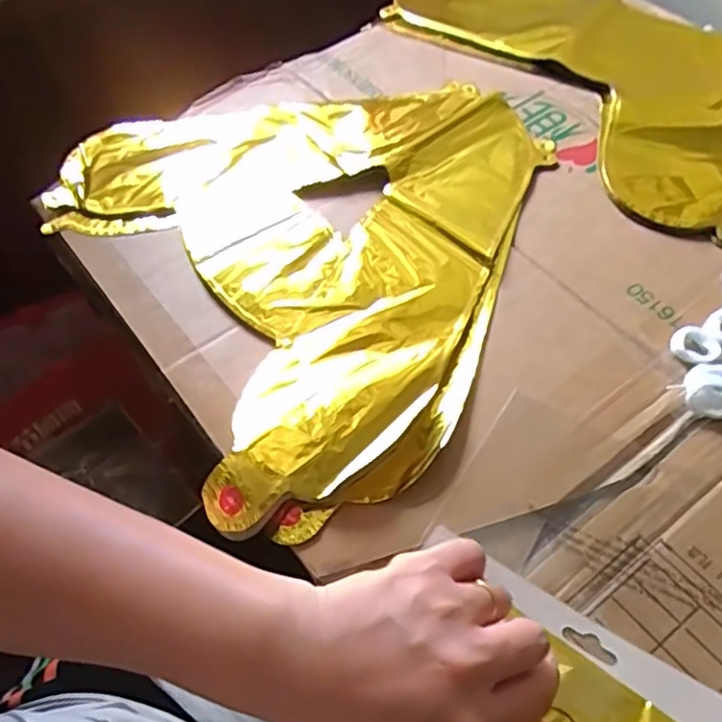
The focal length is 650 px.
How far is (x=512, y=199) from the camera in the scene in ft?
1.675

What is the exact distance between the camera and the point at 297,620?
244 millimetres

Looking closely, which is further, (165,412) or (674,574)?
(165,412)

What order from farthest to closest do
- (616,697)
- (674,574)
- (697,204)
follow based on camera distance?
1. (697,204)
2. (674,574)
3. (616,697)

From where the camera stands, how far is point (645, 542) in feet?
1.127

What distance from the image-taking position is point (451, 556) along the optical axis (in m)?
0.268

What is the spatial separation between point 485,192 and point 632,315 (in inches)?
5.88

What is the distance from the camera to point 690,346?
1.357ft

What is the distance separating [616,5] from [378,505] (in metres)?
0.565

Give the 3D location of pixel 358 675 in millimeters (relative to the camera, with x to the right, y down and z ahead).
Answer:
(-1, 118, 232)

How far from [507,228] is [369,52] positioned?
27.6cm

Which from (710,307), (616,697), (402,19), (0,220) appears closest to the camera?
(616,697)

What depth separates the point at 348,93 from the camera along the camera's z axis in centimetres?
62.2

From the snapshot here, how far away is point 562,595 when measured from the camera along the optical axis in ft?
1.086

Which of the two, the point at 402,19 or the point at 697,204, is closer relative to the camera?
the point at 697,204

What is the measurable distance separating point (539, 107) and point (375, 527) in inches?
16.29

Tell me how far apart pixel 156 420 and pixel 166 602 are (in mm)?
770

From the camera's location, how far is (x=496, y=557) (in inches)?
13.58

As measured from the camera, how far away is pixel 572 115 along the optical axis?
1.890 ft

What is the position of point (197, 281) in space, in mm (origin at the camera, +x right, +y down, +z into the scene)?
(-119, -56, 482)

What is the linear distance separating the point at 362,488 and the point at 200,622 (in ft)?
0.459

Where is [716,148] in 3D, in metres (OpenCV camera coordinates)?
(0.277, -0.163, 0.529)

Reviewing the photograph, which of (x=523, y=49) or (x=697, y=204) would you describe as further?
(x=523, y=49)
